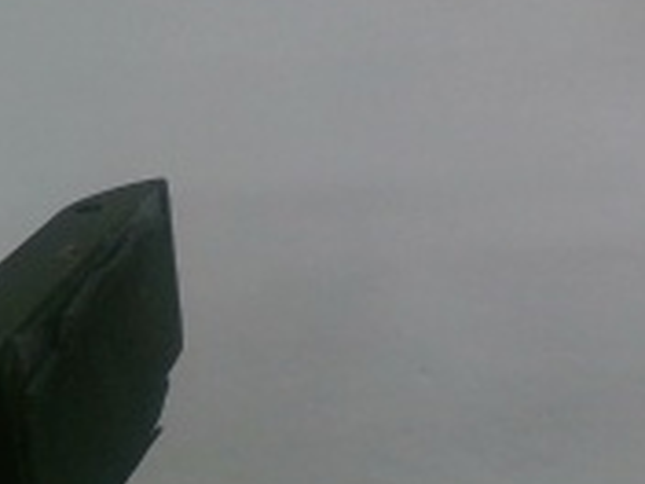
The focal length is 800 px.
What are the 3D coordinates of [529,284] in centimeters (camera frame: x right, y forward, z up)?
(4.9, 18.4, -1.0)

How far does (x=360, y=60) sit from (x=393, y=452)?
0.118m

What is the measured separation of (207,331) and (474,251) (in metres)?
0.065

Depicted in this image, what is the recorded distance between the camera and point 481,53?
233 millimetres

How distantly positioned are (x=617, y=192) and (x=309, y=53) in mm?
95

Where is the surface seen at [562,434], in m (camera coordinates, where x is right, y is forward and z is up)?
(0.050, 0.161, -0.040)

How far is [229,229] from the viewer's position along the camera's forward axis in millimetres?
191

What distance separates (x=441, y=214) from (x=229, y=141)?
0.058 meters

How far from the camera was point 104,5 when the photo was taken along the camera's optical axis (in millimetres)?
239

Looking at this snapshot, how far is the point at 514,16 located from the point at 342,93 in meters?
0.067

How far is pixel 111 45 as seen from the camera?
0.229 metres

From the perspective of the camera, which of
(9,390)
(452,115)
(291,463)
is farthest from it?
(452,115)

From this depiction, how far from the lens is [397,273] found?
0.606 ft

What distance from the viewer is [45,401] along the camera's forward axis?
0.069m

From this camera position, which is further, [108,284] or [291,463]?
[291,463]

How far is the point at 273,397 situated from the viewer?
165 mm

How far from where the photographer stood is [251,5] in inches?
9.53

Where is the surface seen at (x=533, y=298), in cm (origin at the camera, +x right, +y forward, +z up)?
(4.9, 18.1, -1.3)

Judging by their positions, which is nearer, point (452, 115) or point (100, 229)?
point (100, 229)

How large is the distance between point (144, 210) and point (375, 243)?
0.104 meters

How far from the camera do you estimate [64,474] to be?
7.3cm

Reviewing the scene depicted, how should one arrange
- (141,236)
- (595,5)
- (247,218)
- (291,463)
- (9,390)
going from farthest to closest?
(595,5), (247,218), (291,463), (141,236), (9,390)

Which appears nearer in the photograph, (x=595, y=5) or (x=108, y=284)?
(x=108, y=284)
